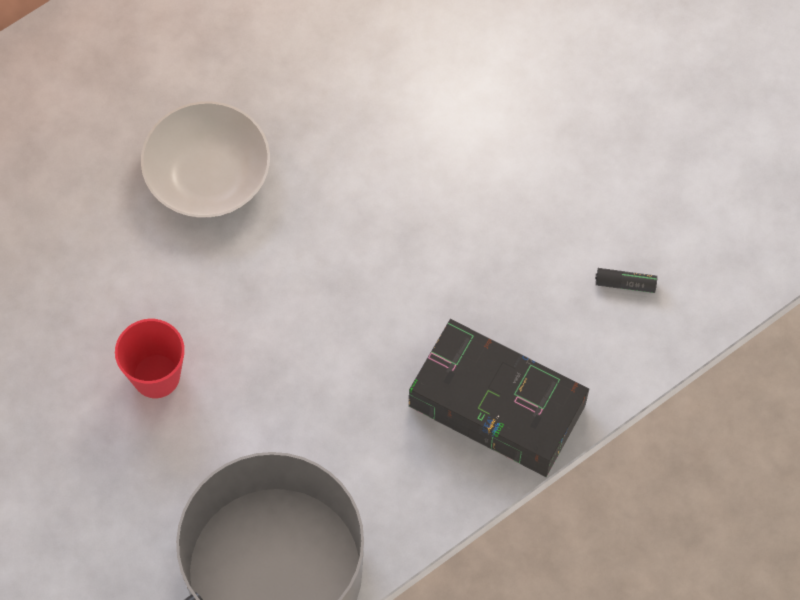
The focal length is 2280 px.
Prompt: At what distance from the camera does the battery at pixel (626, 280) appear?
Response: 264 centimeters

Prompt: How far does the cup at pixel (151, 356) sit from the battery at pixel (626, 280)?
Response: 56 centimeters

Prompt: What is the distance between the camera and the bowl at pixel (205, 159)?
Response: 272 centimeters

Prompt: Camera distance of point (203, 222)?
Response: 269 centimeters

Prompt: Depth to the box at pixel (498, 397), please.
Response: 255 centimeters

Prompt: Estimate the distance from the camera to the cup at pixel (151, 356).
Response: 262 centimeters

